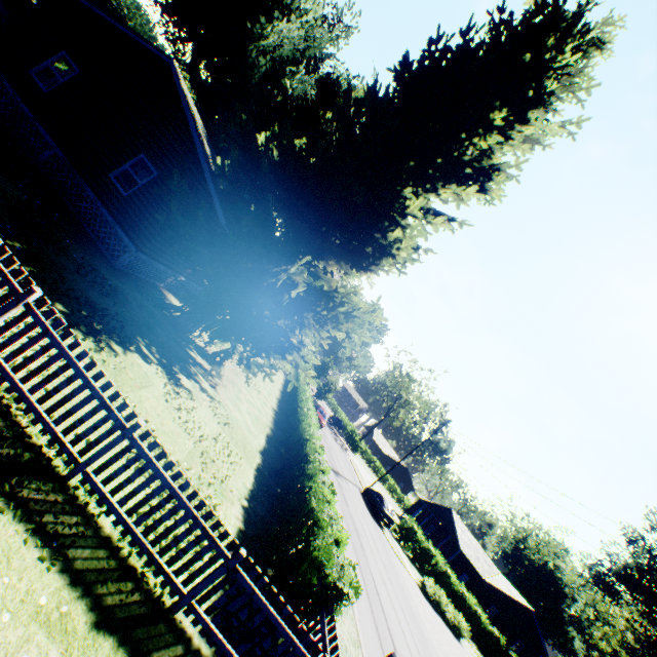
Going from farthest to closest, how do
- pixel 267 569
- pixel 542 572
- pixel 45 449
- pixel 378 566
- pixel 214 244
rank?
pixel 542 572, pixel 378 566, pixel 214 244, pixel 267 569, pixel 45 449

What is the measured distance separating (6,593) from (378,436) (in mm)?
81299

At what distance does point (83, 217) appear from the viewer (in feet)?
44.8

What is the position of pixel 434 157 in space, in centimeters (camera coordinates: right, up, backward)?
(448, 720, -1384)

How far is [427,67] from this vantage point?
46.8 ft

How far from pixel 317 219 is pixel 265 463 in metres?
10.1

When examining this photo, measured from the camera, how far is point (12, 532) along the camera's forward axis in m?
3.75

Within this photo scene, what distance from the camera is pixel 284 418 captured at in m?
23.0

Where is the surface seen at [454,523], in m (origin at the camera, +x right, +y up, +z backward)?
(15.05, -23.28, -39.31)

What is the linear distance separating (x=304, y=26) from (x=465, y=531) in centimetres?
5890

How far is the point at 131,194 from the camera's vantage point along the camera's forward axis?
13.0m

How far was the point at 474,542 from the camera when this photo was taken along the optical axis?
134 ft

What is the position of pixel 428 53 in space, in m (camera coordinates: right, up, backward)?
(4.01, 11.00, -13.16)

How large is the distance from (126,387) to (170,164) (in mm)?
9761

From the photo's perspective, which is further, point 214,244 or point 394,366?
point 394,366

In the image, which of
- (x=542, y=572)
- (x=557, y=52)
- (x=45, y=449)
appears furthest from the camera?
(x=542, y=572)

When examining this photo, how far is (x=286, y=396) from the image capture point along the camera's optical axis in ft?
103

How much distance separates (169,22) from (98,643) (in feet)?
130

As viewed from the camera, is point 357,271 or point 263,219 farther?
point 357,271

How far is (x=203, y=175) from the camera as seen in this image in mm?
13344

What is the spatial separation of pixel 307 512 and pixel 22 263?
30.0 feet

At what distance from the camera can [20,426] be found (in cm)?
468
